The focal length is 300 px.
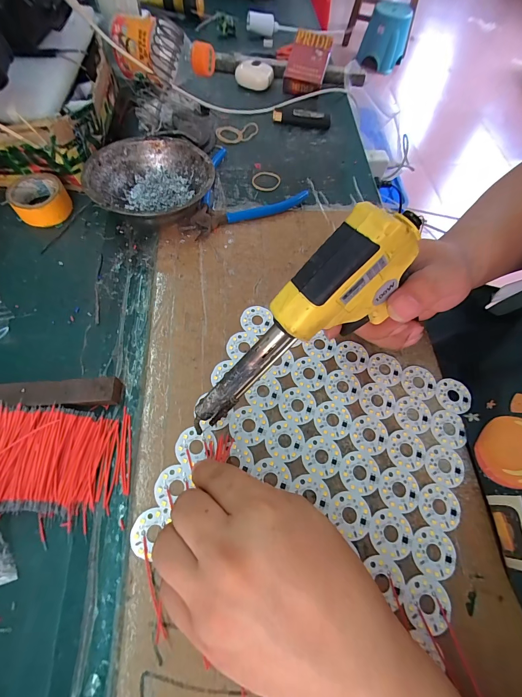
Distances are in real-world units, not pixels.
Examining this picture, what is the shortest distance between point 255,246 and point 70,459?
25.3cm

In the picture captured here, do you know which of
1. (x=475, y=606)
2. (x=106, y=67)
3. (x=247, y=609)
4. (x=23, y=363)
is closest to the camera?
(x=247, y=609)

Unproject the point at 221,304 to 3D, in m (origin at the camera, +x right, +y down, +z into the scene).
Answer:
(-0.038, -0.042, 0.290)

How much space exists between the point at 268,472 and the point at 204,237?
238mm

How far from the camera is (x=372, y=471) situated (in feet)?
0.77

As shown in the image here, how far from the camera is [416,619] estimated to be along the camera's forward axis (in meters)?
0.20

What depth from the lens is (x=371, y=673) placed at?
127mm

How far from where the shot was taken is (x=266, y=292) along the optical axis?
0.979 ft

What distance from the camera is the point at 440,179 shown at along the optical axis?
7.442 ft

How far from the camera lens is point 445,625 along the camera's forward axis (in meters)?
0.20

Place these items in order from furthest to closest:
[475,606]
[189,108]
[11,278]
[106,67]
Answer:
[189,108]
[106,67]
[11,278]
[475,606]

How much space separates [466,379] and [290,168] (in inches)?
12.58

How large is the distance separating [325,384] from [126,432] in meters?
0.17

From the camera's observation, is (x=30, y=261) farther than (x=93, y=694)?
Yes

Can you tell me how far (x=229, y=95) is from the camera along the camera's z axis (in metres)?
0.45

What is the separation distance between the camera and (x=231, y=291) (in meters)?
0.30

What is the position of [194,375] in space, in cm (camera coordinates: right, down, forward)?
(-5.7, 2.3, 25.8)

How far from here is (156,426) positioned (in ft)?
0.79

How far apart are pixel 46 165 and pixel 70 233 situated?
0.07 meters

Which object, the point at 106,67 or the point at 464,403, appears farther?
the point at 106,67

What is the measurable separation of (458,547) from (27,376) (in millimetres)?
360

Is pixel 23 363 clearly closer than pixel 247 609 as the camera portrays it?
No

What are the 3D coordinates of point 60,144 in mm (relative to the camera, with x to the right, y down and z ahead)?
(-203, -206, 307)
